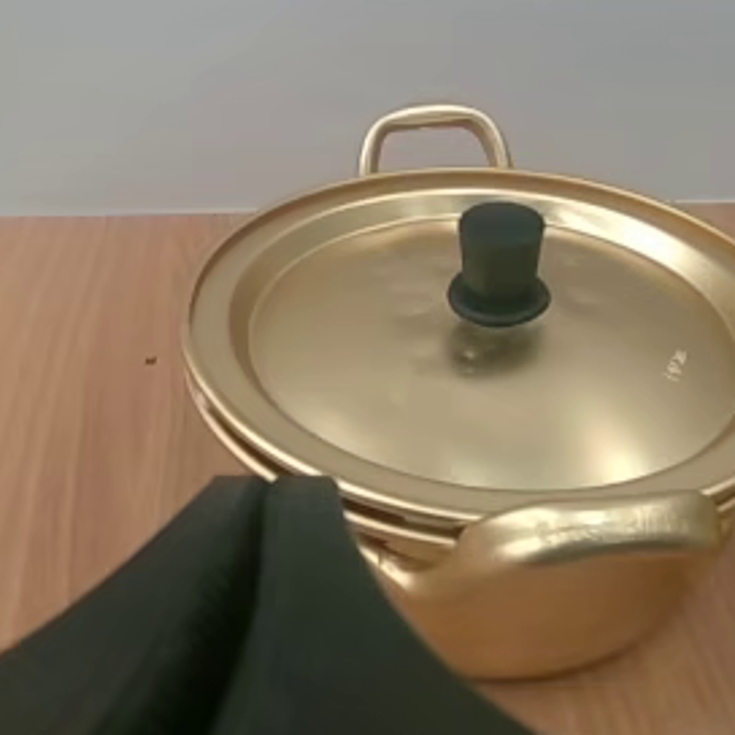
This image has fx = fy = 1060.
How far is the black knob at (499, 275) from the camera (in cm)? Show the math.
Physical size ≈ 3.3 cm
Opposite edges: (499, 204), (499, 325)
Apparent size = 325 - 204 = 121 px
Depth = focal length * physical size / apparent size = 1060 * 3.3 / 121 = 28.9 cm
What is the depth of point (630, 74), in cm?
47.4
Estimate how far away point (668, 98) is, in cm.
48.2
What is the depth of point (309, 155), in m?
0.48
